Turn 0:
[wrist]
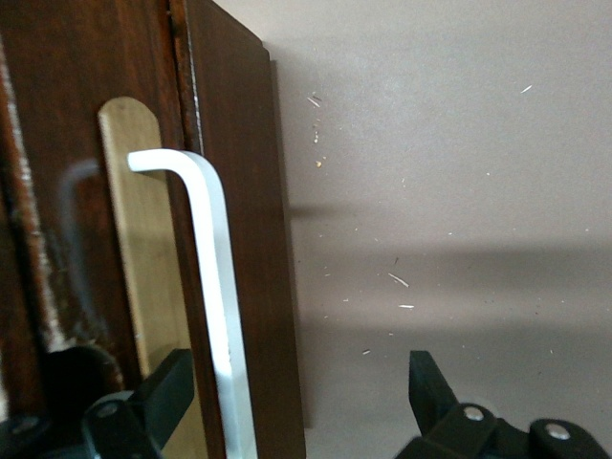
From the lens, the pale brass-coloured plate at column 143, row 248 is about 136 mm away.
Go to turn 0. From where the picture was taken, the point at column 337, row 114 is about 266 mm away.
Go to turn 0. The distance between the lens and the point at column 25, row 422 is 101 mm.
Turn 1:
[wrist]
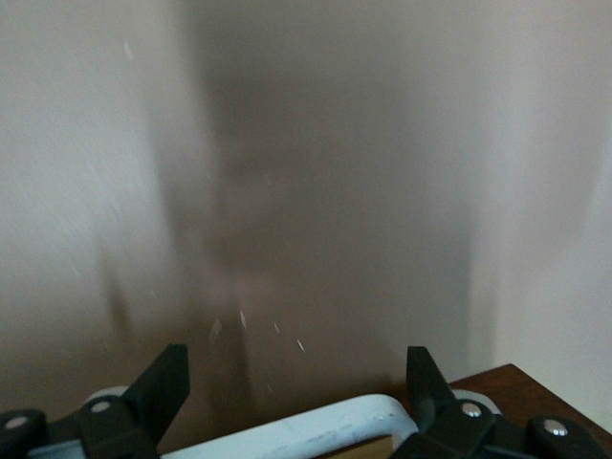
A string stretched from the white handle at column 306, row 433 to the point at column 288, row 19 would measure 219 mm.
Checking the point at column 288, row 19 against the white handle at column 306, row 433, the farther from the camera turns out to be the point at column 288, row 19.
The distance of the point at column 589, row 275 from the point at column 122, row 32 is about 421 mm.
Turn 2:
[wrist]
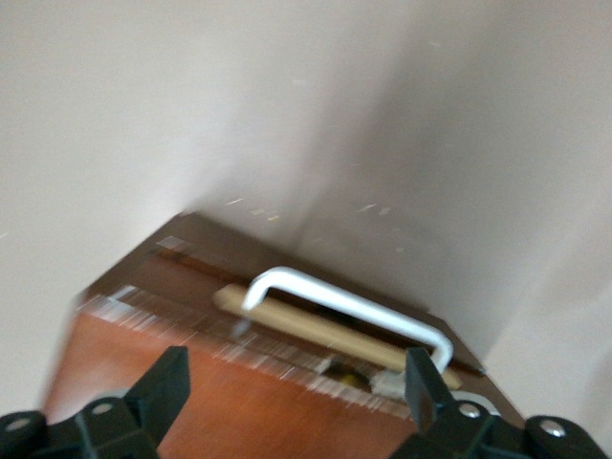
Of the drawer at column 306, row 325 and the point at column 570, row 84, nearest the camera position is the drawer at column 306, row 325.
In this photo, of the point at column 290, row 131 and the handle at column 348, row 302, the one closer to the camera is the handle at column 348, row 302.
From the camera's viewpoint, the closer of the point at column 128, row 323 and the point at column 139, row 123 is the point at column 128, row 323.
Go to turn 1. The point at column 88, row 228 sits 221 mm from the camera.
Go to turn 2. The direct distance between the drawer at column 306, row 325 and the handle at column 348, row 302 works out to 34 mm.
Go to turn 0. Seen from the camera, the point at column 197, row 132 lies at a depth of 172 mm.
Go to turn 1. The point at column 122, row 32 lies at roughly 200 mm from the camera.
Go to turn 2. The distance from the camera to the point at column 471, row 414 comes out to 102 mm.
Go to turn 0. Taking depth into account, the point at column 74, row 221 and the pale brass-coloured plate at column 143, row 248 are 26 mm apart.
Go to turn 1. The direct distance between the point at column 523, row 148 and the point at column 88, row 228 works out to 315 mm.
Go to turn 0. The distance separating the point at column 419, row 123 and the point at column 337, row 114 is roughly 58 mm.
